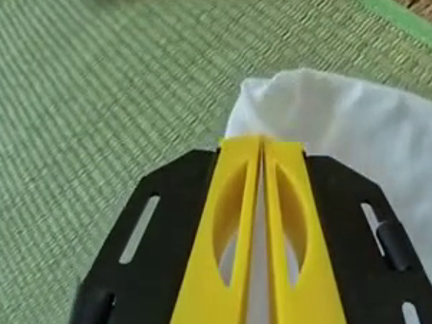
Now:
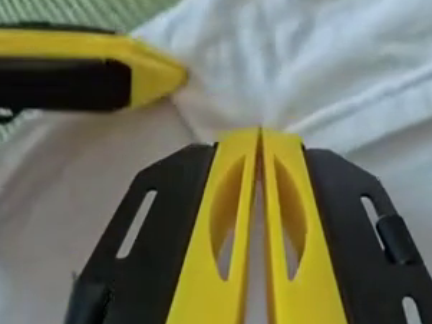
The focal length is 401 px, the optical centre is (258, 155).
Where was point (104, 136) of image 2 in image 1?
out of view
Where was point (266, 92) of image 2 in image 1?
out of view
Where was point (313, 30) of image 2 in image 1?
out of view
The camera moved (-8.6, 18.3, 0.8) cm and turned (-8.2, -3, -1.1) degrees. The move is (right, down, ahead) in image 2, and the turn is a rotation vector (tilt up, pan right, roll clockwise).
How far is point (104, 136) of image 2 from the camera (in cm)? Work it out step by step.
Same point in image 1: out of view, so can't triangulate
Depth ~ 21.0 cm
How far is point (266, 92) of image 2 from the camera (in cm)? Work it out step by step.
Same point in image 1: out of view, so can't triangulate
Depth ~ 18.7 cm
